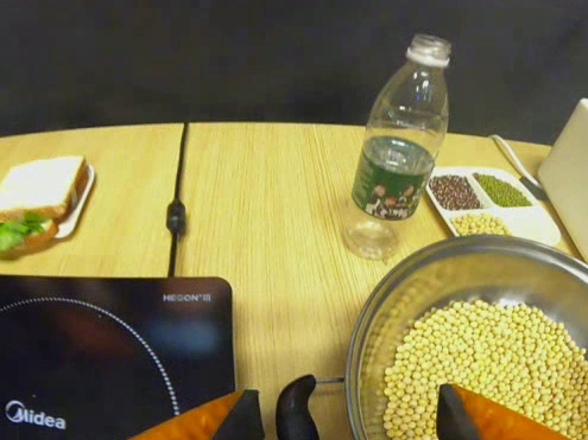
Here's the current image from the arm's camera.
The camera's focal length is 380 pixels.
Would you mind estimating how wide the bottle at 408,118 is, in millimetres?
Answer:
approx. 55 millimetres
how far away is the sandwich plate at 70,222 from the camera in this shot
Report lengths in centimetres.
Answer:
approx. 31.6 centimetres
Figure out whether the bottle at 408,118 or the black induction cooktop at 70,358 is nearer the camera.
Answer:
the black induction cooktop
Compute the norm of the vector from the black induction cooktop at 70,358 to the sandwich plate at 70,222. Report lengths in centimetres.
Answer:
approx. 19.8 centimetres
